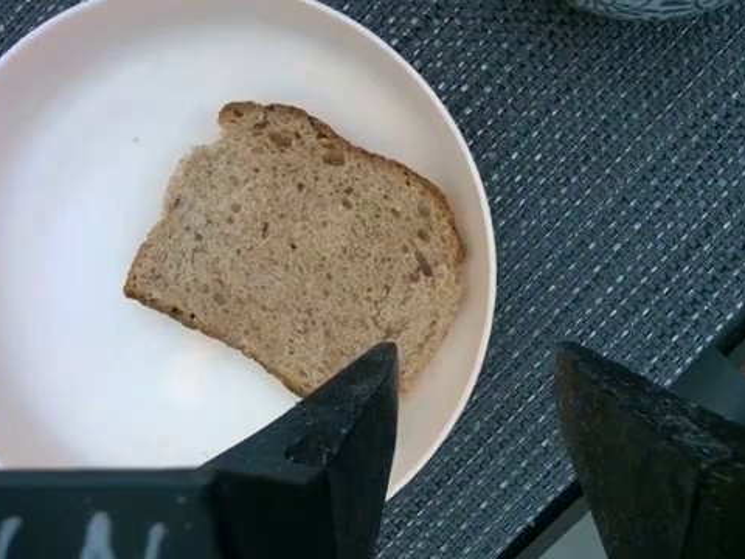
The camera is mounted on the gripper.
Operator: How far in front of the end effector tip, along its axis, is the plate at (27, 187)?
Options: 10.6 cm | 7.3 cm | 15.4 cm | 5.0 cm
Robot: 7.3 cm
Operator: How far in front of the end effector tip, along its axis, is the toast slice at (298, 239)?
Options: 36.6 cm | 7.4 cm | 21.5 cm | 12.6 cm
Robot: 7.4 cm
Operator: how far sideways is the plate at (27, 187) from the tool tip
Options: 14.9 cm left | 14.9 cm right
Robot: 14.9 cm left
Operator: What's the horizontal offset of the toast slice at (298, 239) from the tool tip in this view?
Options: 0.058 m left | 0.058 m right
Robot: 0.058 m left
